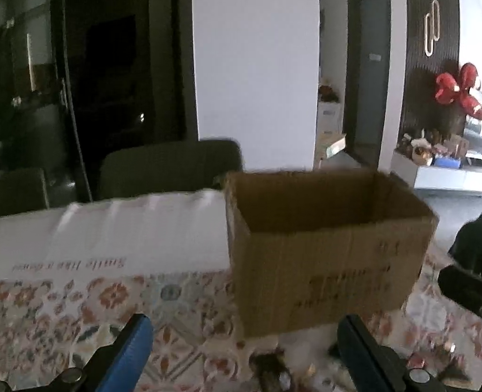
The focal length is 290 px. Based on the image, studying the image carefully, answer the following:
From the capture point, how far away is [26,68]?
1.182 metres

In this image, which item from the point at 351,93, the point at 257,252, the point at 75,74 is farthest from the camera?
the point at 351,93

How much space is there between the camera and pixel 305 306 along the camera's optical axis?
0.298 m

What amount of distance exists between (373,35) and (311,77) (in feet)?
6.555

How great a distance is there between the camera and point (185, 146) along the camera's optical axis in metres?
0.715

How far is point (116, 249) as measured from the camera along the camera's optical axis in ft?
1.607

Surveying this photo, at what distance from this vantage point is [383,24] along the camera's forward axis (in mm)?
2289

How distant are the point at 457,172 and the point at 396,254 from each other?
8.132 feet

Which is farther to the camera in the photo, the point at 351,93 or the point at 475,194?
the point at 351,93

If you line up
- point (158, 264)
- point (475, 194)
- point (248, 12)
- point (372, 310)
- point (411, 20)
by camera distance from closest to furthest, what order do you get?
point (372, 310)
point (158, 264)
point (248, 12)
point (411, 20)
point (475, 194)

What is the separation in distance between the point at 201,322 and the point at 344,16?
3.761 m

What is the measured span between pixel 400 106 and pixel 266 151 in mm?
1592

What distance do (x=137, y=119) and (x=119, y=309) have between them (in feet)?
4.432

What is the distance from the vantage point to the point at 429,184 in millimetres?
2067

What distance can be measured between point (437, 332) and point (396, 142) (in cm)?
244.8

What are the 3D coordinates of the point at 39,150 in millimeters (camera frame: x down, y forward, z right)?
(-319, 1406, -1194)

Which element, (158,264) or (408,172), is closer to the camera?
(158,264)

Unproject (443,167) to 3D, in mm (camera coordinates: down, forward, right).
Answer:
(-314, 2007, 1704)

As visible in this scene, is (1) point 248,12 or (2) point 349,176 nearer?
(2) point 349,176

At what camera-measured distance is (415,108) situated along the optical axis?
7.187 ft

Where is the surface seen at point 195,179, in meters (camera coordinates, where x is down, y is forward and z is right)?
(-0.042, 0.715, -0.113)

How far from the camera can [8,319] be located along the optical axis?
32.0cm

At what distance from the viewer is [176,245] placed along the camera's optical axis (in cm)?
49.9
